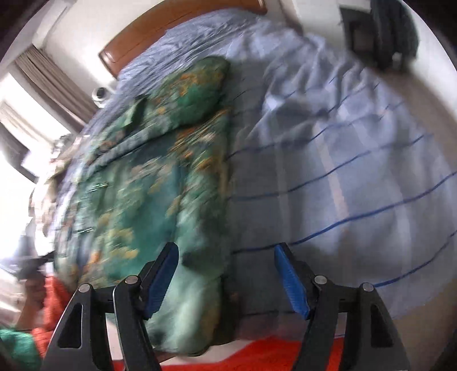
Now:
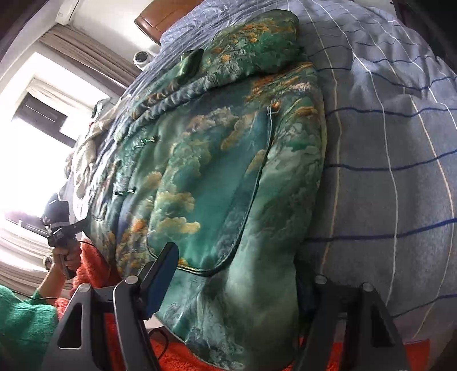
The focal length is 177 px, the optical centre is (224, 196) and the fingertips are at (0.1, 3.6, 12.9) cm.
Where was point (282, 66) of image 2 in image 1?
[200, 118]
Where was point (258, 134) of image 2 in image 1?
[172, 183]
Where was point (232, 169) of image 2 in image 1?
[157, 210]
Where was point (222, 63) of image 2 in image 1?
[158, 116]
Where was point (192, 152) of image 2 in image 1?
[132, 197]
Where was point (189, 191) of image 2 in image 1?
[129, 227]
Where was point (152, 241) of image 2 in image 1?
[106, 268]
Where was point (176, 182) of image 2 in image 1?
[120, 221]
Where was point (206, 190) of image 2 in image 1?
[140, 227]
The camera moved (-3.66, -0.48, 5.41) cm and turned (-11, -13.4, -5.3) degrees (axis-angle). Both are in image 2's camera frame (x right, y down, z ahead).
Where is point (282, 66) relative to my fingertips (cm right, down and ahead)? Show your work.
Match in image 1: (200, 118)
Lens distortion: too large to triangulate
Depth by eye ≈ 16.9 cm
Right of the camera ≈ 7.2 cm
Down from the camera ≈ -16.4 cm
From the fingertips = (right, down, depth) - fingertips = (7.2, -16.4, 16.9) - (0.1, 3.6, 12.9) = (7.1, -20.0, 4.0) cm
Between the fingers? no
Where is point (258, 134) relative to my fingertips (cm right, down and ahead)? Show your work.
Match in image 1: (172, 183)
Lens distortion: too large to triangulate
Depth by eye ≈ 12.9 cm
Right of the camera ≈ 2.6 cm
Down from the camera ≈ -4.8 cm
From the fingertips = (right, down, depth) - fingertips = (2.6, -4.8, 12.9) - (0.1, 3.6, 12.9) = (2.5, -8.4, 0.0) cm
Between the fingers? no
